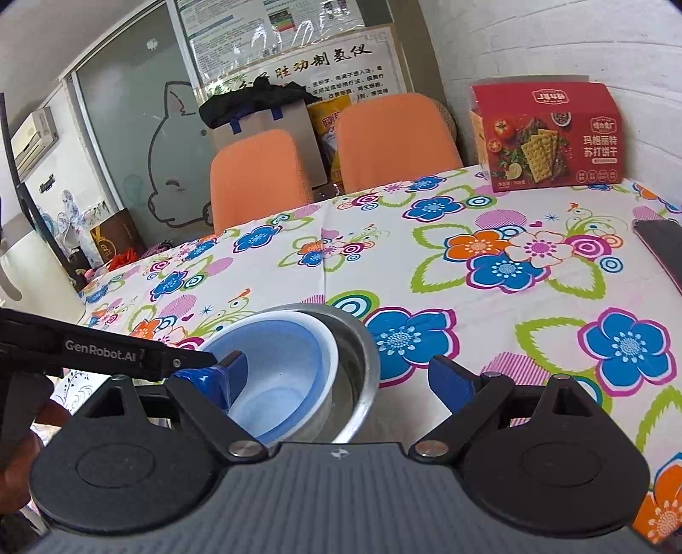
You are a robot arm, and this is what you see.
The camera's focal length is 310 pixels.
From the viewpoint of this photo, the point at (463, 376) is 10.2 centimeters away.
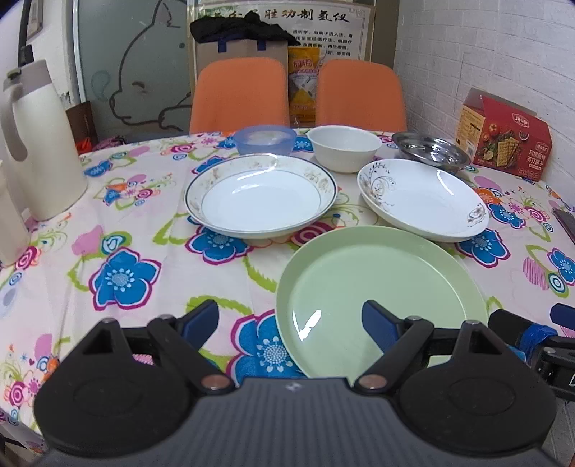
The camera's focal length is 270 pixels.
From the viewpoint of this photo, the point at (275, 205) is 32.4 centimeters away.
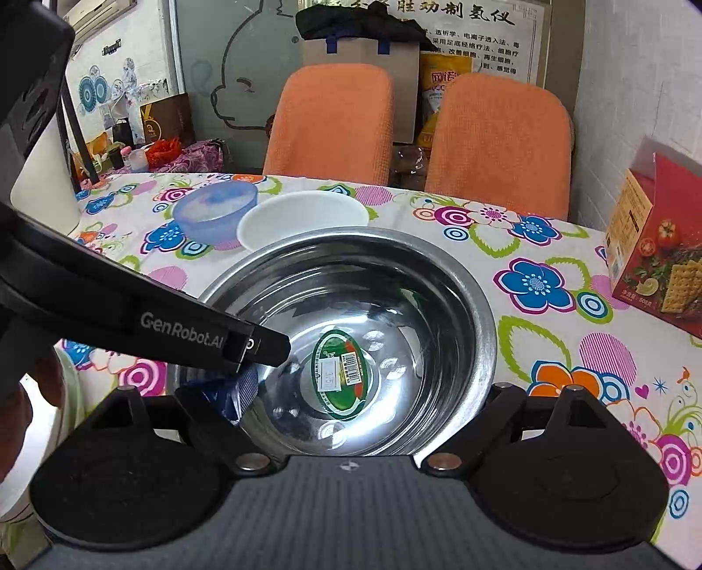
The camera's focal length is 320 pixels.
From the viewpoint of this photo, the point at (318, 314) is 17.0 centimeters away.
